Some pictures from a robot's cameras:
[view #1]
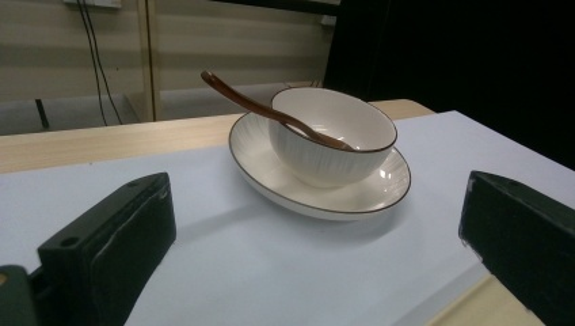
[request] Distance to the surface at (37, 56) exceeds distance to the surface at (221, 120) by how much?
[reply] 62.8 cm
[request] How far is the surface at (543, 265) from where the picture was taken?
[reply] 6.5 cm
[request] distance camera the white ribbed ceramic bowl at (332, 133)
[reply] 30.6 cm
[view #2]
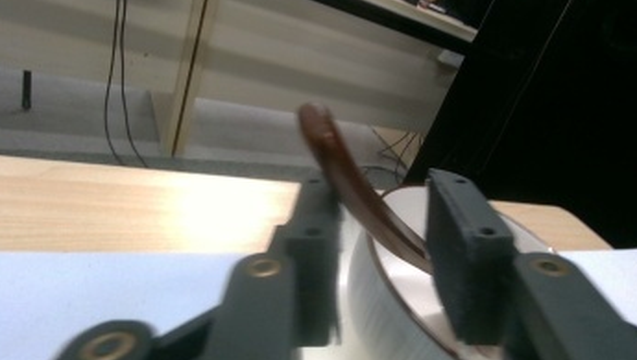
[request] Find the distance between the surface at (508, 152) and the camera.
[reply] 138.7 cm
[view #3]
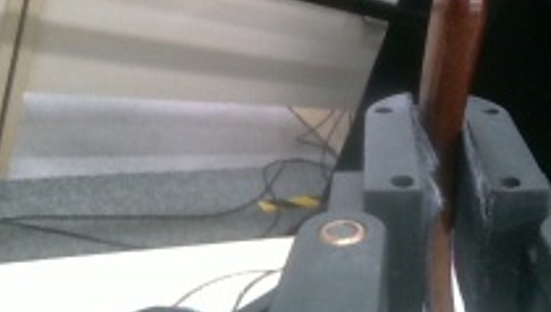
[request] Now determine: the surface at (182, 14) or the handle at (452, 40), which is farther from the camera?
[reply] the surface at (182, 14)
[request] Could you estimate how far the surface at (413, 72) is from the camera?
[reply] 141.0 cm
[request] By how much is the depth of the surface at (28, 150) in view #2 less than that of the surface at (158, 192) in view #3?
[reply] 46.9 cm
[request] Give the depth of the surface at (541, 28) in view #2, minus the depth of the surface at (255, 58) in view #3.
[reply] -52.1 cm
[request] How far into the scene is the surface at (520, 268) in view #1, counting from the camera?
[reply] 7.0 cm
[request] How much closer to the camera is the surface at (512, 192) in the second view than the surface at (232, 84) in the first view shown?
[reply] 23.7 cm
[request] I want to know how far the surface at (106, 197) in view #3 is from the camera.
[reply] 159.3 cm
